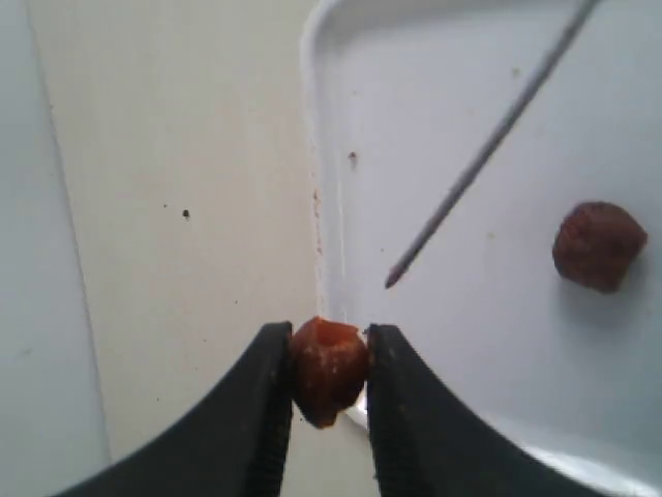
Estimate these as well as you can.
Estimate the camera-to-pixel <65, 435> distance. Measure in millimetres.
Around 357 mm.
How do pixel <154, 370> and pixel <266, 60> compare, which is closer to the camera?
Pixel <266, 60>.
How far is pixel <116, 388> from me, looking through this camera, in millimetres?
Around 356 mm.
